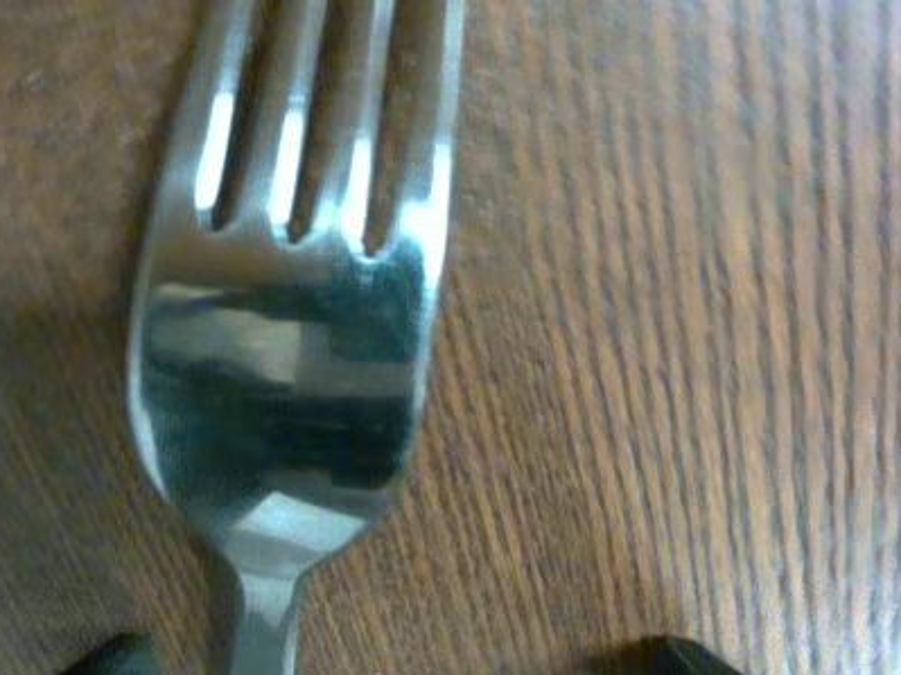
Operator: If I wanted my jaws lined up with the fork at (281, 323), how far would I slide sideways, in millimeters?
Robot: left 12
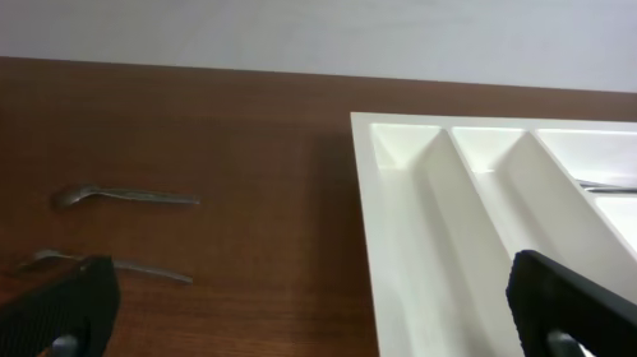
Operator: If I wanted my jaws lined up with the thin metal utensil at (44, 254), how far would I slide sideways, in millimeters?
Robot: left 206
